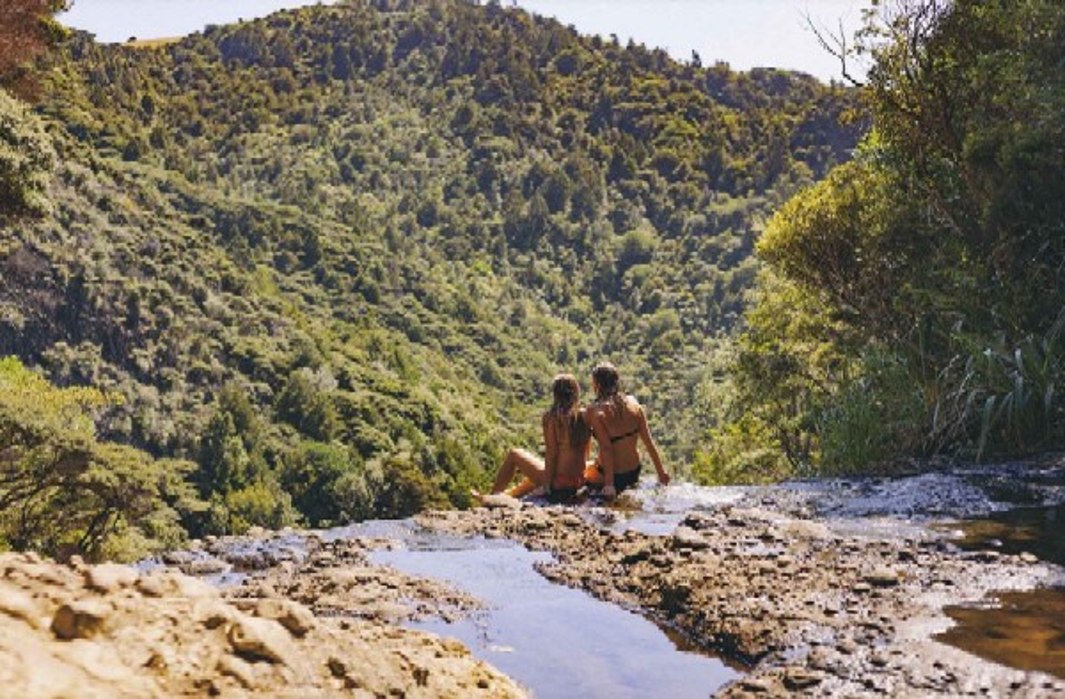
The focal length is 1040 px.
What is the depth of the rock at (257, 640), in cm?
346.5
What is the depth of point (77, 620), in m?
3.244
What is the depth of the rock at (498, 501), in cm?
857.4
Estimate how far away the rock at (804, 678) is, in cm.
408.2
